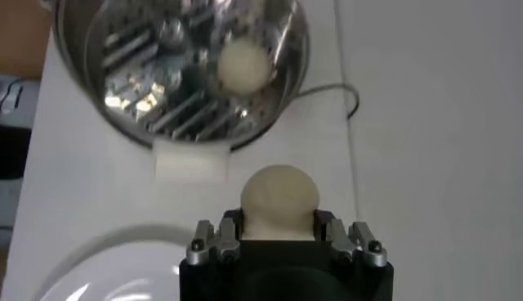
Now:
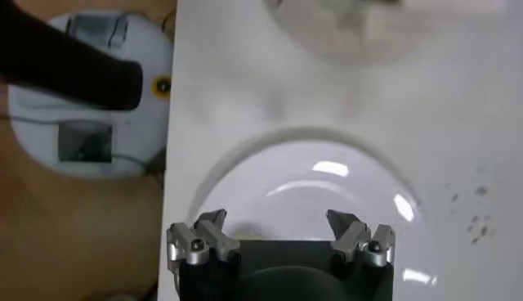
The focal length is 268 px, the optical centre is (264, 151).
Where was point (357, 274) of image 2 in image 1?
on the gripper
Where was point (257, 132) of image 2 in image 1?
[103, 228]
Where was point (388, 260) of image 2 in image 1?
on the gripper
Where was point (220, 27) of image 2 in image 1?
[75, 137]
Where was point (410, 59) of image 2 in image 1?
[238, 160]
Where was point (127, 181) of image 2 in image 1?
hidden
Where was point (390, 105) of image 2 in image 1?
[220, 198]
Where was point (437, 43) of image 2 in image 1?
[260, 147]
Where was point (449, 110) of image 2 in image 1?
hidden
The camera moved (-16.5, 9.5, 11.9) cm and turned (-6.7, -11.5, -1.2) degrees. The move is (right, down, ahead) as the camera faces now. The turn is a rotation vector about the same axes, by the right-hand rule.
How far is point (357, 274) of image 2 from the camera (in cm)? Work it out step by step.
Same point in image 1: it moves with the camera, so can't triangulate
Depth by eye: about 13.9 cm
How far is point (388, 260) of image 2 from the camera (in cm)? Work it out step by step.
Same point in image 1: it moves with the camera, so can't triangulate
Depth by eye: about 14.9 cm
